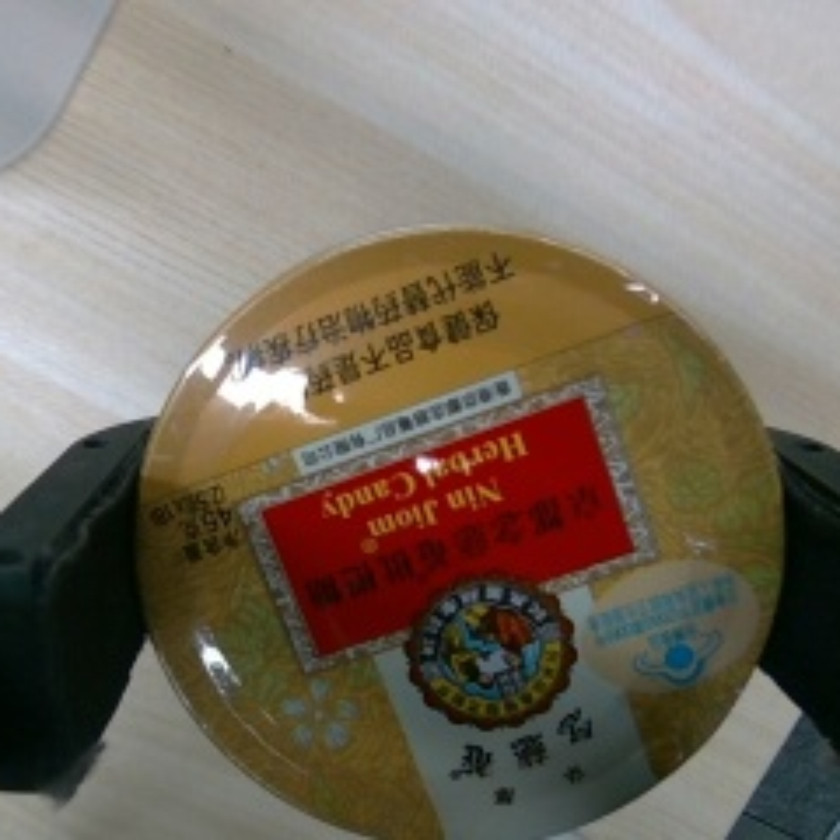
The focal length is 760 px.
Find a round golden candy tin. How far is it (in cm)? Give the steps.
Pixel: (460, 530)
Edges: (141, 535), (778, 535)
Apparent size = 778 - 141 = 637 px
True size ≈ 6.4 cm
Distance = focal length · true size / apparent size = 760 · 6.4 / 637 = 7.6 cm
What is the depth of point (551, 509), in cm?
7.5
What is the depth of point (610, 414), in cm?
7.4
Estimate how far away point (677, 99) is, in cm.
16.1
